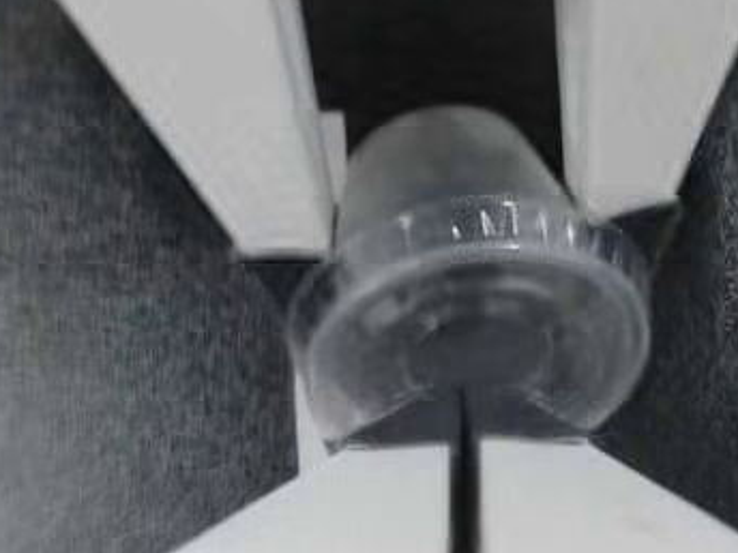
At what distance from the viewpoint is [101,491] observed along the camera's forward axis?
0.612 ft

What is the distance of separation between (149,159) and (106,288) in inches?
0.79

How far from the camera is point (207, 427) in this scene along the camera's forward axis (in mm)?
188

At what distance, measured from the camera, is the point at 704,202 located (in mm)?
191

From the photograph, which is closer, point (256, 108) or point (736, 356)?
point (256, 108)

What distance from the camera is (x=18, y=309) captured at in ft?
0.643

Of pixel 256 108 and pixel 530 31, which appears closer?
pixel 256 108

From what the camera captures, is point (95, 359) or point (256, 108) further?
point (95, 359)

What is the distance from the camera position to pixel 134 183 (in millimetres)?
201

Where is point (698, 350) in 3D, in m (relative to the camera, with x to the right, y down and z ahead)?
(0.045, 0.010, 0.185)

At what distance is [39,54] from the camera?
20.9 centimetres

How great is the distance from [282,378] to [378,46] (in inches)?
2.05

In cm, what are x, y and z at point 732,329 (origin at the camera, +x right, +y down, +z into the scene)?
(5.0, 0.7, 18.5)

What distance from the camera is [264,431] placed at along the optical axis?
187mm

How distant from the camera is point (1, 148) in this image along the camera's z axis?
0.205 meters

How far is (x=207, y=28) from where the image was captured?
0.375 ft

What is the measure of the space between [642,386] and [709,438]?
1.1cm

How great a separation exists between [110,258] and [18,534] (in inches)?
1.60

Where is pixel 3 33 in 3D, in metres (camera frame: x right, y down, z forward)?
(-0.054, -0.036, 0.211)

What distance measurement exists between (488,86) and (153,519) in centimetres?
7.8

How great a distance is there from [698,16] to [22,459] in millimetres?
116
